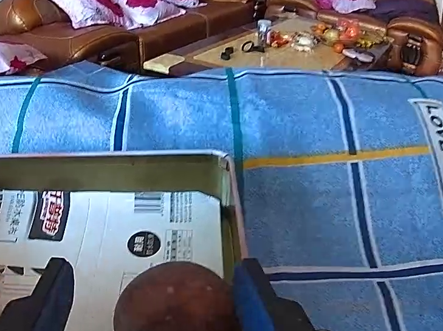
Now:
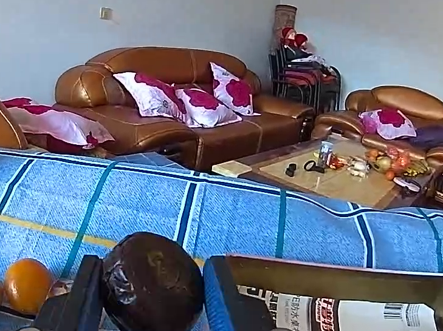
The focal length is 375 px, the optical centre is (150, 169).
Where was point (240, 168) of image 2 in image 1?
[172, 60]
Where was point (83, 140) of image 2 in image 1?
[6, 66]
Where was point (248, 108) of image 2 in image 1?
[193, 0]
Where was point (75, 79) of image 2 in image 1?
[7, 8]
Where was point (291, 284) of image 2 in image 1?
[12, 179]
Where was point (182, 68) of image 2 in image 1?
out of view
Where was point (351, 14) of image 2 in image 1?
out of view
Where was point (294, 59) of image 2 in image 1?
out of view
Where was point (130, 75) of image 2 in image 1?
out of view
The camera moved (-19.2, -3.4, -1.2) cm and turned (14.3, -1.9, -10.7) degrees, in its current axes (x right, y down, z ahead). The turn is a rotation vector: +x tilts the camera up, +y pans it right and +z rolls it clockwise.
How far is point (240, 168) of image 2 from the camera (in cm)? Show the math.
Match in image 1: (172, 60)
Lens distortion: small
Without the rotation = (172, 60) rotated by (-14.3, 1.9, 10.7) degrees = (194, 163)
Disparity in x = 194 - 240 = -46 px
Pixels from centre = 194 - 150 = 44 px
Depth = (focal length * move right - pixels from centre * move ahead) / disparity = (375 * (-19.2) - 44 * (-1.2)) / (-46) = (-7200 - (-52.8)) / (-46) = -7147.2 / (-46) = 155.4 cm
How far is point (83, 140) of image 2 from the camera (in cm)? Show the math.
Match in image 1: (6, 66)
Lens distortion: too large to triangulate
Depth: about 136.9 cm
